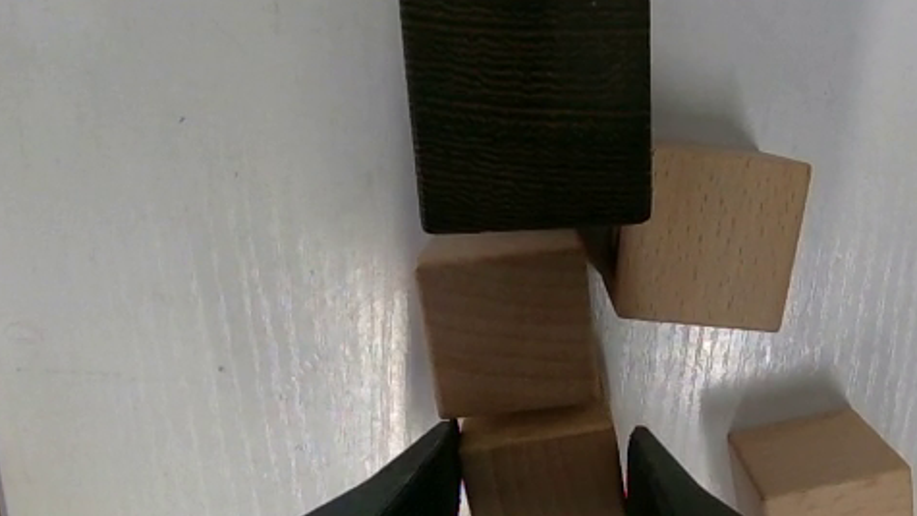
[request] Taking the light tan cube @ column 547, row 493 as the reference, is the dark brown block @ column 526, row 107 closer or farther from the camera's point of view?
[reply] closer
[request] To get the light tan cube @ column 547, row 493 to the dark brown block @ column 526, row 107, which way does it have to go in the frame: down or up?
[reply] up
